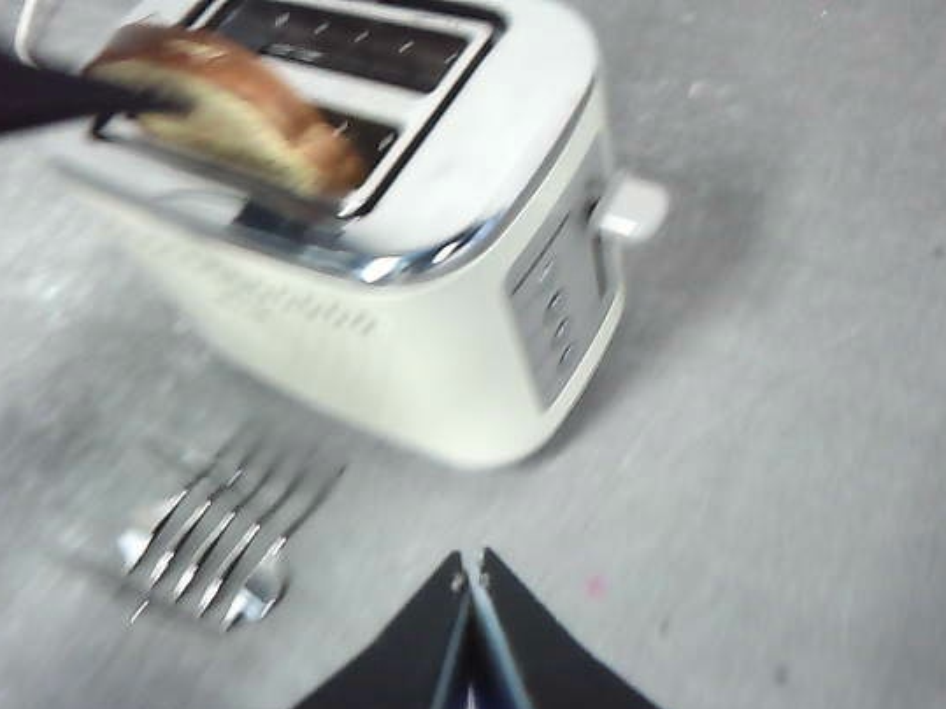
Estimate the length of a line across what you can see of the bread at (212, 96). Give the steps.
Physical size: about 10.4 cm
Edge pixels: (100, 54), (353, 149)
Size in the image = sqrt((353 - 100)^2 + (149 - 54)^2) = 270 px
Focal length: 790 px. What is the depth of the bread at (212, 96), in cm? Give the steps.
Depth = focal length * physical size / size in the image = 790 * 10.4 / 270 = 30.4 cm
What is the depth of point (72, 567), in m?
0.462
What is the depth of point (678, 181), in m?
0.494
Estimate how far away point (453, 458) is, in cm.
41.1
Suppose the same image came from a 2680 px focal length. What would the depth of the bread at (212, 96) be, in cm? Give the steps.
Depth = focal length * physical size / size in the image = 2680 * 10.4 / 270 = 103.2 cm
